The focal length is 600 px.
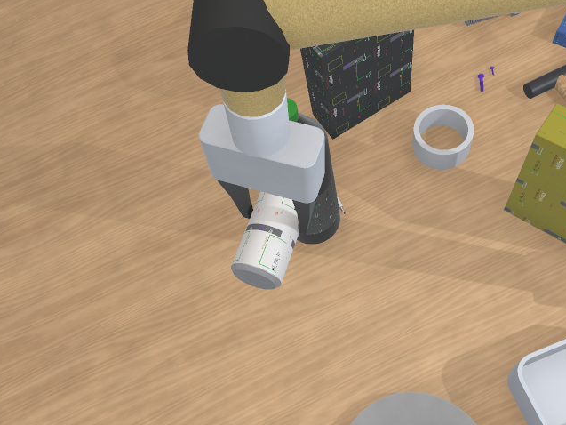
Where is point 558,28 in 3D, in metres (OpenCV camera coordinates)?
(0.471, -0.315, 1.015)

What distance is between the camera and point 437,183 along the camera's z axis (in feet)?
3.156

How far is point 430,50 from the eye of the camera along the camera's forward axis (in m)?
1.073

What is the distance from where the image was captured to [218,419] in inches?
33.90

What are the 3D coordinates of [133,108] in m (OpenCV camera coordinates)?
(-0.276, -0.193, 1.119)

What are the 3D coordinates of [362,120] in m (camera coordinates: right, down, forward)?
(0.136, -0.158, 1.028)

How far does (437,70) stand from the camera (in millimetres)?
1053

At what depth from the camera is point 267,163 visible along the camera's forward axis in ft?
1.578

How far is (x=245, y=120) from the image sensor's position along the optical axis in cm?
43.0

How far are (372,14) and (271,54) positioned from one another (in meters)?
0.062

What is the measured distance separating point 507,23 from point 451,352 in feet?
1.990

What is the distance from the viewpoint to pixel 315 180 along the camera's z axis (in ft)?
1.627

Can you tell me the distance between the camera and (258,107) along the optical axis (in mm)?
415

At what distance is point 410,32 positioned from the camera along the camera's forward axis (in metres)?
0.902
